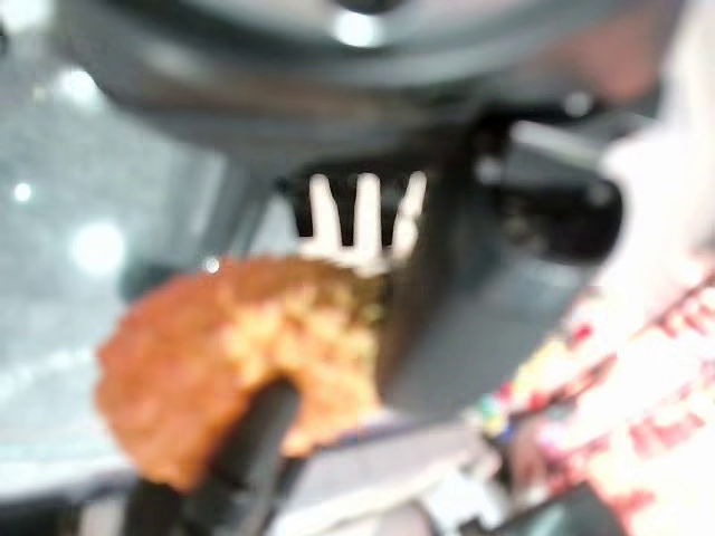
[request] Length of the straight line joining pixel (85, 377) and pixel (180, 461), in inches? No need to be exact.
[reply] approx. 15 in
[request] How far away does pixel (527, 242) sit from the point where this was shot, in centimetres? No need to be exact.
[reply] approx. 5 cm
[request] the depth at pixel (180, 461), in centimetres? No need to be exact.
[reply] approx. 11 cm
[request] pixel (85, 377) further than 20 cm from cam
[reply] yes
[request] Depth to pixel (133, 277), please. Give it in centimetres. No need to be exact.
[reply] approx. 32 cm
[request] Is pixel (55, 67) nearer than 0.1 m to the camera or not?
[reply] no
